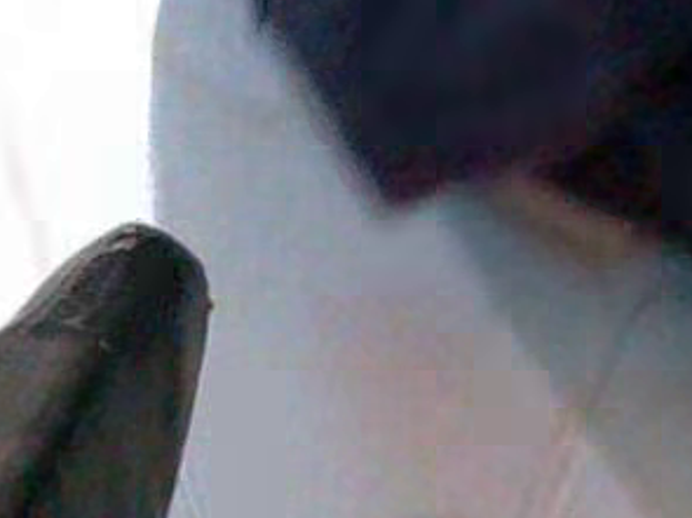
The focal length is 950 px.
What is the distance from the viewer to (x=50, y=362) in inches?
2.81

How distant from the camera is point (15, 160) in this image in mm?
175

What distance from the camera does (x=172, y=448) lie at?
0.093m

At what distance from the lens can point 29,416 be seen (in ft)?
0.222

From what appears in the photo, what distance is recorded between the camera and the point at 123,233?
92 millimetres

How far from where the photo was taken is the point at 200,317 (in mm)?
99

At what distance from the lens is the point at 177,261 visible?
93 millimetres

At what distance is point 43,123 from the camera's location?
17.8cm
